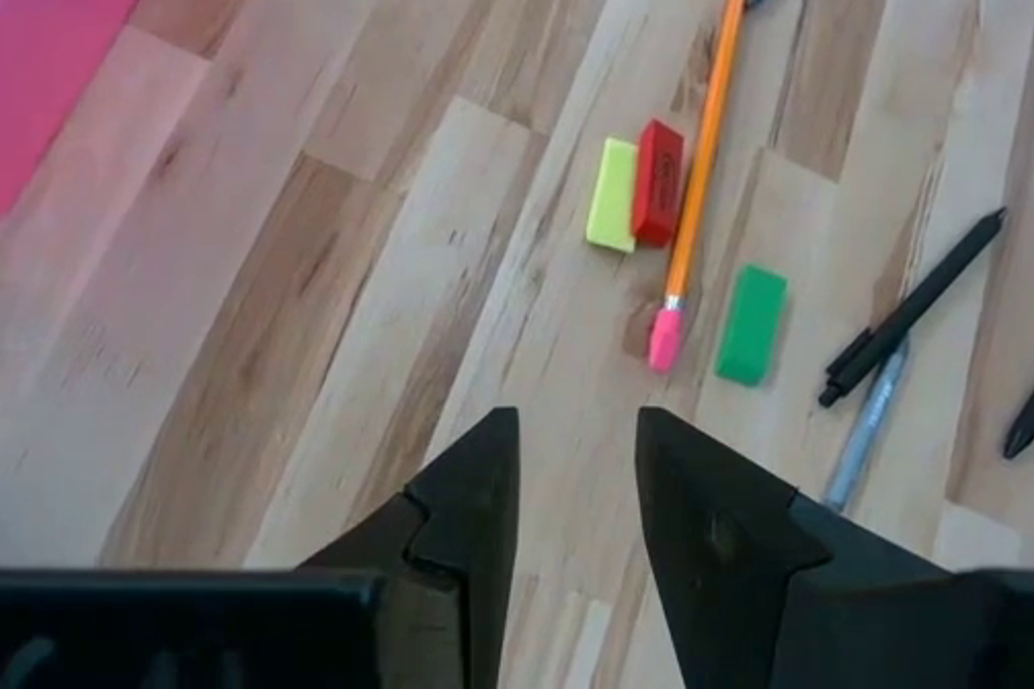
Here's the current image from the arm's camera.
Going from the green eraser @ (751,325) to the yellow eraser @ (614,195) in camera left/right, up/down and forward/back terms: 0.059 m to the left, 0.054 m up and 0.002 m back.
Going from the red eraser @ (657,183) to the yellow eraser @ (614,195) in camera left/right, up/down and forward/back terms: 0.017 m to the left, 0.004 m down and 0.006 m forward.
